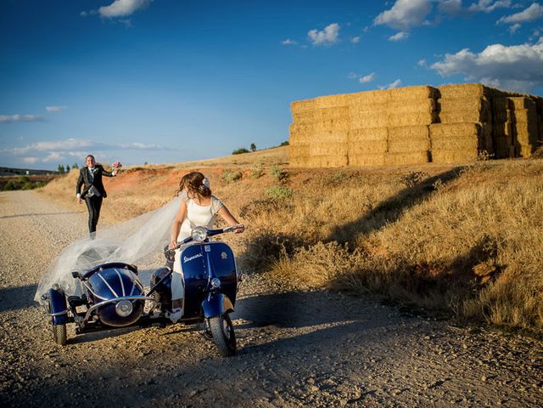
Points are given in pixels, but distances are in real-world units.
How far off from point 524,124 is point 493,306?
23.2m

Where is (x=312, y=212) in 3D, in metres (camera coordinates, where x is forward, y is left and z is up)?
(11.77, -1.04, -0.20)

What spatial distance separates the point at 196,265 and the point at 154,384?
1.20 metres

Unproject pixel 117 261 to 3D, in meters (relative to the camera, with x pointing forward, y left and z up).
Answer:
(5.46, 1.81, -0.67)

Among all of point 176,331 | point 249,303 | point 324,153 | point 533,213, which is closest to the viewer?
point 176,331

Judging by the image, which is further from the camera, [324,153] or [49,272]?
[324,153]

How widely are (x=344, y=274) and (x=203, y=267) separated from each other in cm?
320

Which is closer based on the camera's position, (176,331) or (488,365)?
(488,365)

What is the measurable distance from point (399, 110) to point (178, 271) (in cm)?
1945

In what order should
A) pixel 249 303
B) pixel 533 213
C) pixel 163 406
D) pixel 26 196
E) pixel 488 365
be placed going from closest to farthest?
pixel 163 406 → pixel 488 365 → pixel 249 303 → pixel 533 213 → pixel 26 196

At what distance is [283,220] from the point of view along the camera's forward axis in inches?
456

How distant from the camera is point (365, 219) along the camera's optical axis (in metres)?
10.7

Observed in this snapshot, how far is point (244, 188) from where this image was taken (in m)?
19.9

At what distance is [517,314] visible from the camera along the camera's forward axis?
5273 mm

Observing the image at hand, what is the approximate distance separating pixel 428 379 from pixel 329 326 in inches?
64.3

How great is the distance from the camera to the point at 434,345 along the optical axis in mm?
4793

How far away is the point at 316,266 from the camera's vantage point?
7.52m

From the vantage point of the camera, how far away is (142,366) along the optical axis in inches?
173

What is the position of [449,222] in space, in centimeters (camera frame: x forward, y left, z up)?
(850, -325, -33)

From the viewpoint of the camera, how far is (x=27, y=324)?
5766 mm

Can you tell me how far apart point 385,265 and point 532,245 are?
208 cm

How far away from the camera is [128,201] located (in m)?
21.6

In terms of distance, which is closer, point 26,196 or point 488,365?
point 488,365
